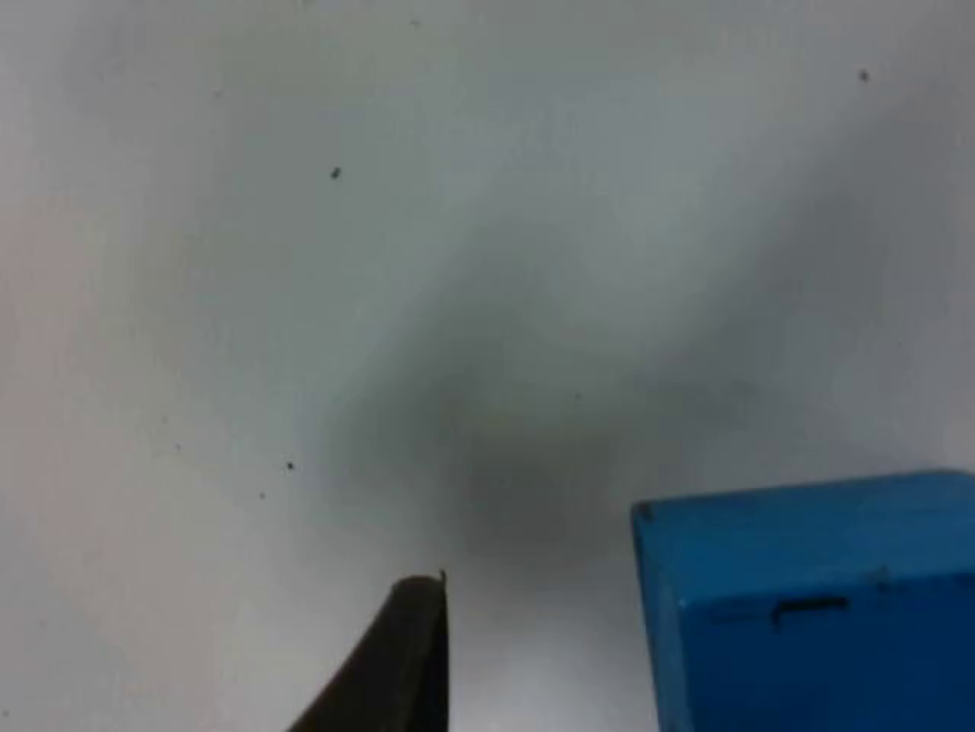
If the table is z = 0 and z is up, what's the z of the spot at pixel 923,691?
5.1 cm.
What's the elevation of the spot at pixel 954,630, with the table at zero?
5.1 cm.
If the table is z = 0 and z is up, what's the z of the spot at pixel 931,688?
5.1 cm.
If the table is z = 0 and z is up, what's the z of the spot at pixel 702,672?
5.0 cm.
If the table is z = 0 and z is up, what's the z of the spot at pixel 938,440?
0.0 cm.
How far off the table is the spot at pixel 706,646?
5.0 cm.
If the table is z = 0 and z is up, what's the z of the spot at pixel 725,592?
4.9 cm.
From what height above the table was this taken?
14.8 cm.
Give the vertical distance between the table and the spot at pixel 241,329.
0.0 cm.
